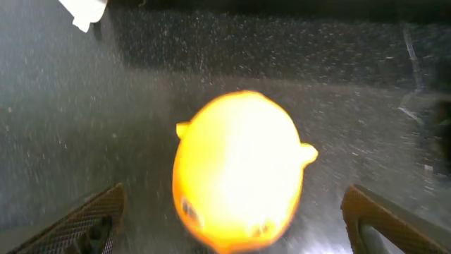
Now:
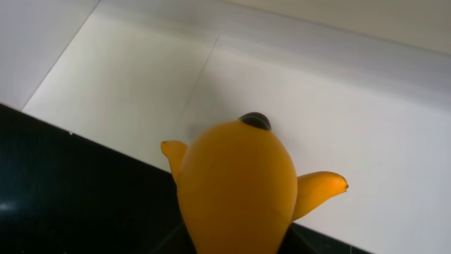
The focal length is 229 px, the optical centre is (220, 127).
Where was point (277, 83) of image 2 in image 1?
out of view
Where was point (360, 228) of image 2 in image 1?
out of view
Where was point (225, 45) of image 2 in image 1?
out of view
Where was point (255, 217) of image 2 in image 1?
on the gripper
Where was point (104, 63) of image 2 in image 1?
out of view
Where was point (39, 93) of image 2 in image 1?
out of view
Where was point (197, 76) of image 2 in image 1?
out of view
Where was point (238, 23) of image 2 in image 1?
out of view
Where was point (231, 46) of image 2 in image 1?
out of view
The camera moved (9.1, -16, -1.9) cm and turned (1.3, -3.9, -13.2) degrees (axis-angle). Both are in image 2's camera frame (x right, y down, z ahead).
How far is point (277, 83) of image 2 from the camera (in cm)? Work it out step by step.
Match in image 1: out of view, so can't triangulate
Estimated depth ≈ 21.9 cm
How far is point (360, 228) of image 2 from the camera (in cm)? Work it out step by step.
Match in image 1: out of view, so can't triangulate
Estimated depth ≈ 16.9 cm
